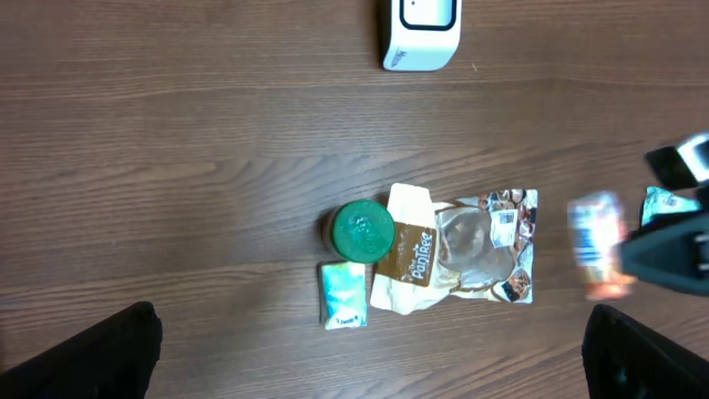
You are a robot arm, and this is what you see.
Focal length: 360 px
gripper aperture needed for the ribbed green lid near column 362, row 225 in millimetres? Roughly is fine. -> 64
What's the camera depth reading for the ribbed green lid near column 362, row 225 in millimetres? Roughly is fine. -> 370
